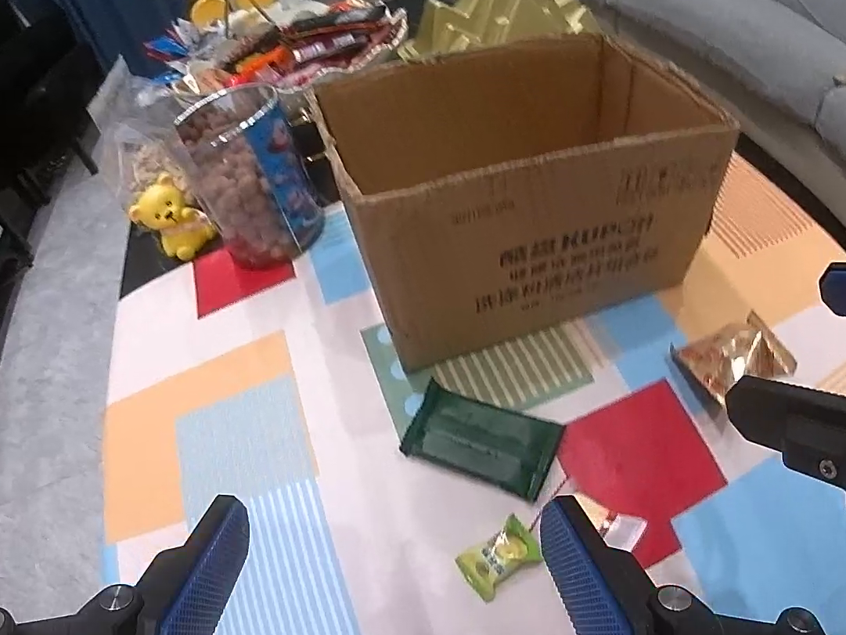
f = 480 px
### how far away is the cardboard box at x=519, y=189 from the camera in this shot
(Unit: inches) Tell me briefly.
The cardboard box at x=519, y=189 has a depth from the camera of 8 in.

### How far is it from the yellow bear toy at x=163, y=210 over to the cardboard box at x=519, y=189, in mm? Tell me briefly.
From the yellow bear toy at x=163, y=210 to the cardboard box at x=519, y=189 it is 347 mm.

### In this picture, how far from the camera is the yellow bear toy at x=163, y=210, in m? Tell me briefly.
The range from the camera to the yellow bear toy at x=163, y=210 is 0.40 m.

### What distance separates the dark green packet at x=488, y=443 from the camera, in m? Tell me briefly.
The dark green packet at x=488, y=443 lies at roughly 0.29 m from the camera.

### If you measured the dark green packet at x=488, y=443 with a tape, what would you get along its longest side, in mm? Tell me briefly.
Lengthwise, the dark green packet at x=488, y=443 comes in at around 90 mm.

